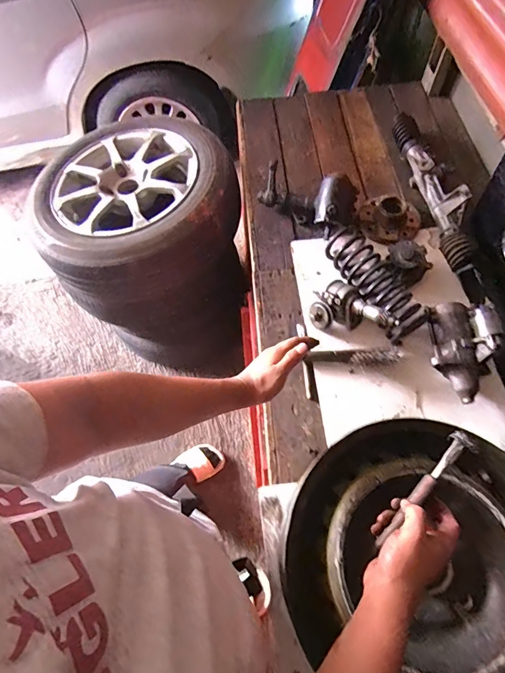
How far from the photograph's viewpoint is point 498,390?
2.457ft

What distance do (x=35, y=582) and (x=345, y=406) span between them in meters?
0.650

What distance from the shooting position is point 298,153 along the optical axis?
1.080 m

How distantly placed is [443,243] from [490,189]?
0.148 m

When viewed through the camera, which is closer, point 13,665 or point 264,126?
point 13,665

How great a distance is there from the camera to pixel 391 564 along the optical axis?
0.393 metres

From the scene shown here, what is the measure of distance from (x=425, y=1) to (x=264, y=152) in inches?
23.59

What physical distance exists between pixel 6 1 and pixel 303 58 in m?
1.072

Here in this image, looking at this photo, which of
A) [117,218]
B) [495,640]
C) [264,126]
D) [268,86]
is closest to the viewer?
[495,640]

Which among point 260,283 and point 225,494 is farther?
point 225,494

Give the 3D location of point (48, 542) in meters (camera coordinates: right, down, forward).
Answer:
(-0.113, 0.114, 0.217)

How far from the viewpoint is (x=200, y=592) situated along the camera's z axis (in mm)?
318

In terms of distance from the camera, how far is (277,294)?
0.882 meters

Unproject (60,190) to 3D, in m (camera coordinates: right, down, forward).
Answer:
(-0.522, -0.397, 1.066)

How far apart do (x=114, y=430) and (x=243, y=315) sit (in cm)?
59.7

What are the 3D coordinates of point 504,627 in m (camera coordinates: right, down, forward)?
(0.307, 0.356, 0.478)

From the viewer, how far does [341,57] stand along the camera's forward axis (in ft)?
3.871

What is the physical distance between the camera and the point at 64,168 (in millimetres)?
1077

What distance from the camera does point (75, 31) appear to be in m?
1.495

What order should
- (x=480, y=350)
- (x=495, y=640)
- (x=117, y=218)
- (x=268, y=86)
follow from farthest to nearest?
(x=268, y=86) → (x=117, y=218) → (x=480, y=350) → (x=495, y=640)

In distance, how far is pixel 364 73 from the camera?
46.37 inches

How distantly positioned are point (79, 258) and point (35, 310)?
82.6 cm
